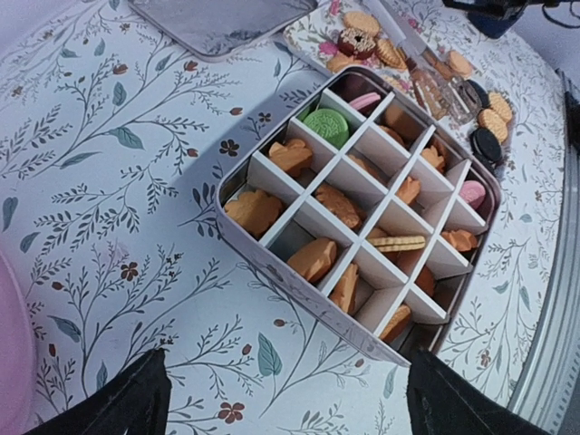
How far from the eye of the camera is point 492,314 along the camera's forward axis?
0.828 ft

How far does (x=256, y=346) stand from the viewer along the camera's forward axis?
0.207 meters

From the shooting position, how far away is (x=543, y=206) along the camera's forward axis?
32.0 cm

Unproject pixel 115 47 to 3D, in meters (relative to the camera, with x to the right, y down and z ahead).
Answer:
(-0.186, -0.179, 0.265)

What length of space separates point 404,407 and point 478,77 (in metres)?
0.426

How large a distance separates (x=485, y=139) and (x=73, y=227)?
1.399 feet

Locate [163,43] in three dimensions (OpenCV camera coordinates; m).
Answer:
(-0.132, -0.181, 0.278)

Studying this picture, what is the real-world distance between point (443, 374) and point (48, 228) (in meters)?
0.271

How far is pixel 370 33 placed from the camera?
32.6 centimetres

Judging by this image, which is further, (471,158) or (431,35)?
(431,35)

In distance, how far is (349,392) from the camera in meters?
0.207

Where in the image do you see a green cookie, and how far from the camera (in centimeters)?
(326, 125), 23.9 centimeters

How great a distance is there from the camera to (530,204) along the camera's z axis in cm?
31.4

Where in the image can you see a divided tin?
[299, 290]

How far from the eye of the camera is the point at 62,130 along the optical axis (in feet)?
0.742

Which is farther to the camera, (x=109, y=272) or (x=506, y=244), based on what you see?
(x=506, y=244)

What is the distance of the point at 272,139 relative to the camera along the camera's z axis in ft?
0.701

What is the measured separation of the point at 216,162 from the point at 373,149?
0.131 meters

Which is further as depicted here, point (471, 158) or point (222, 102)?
point (222, 102)
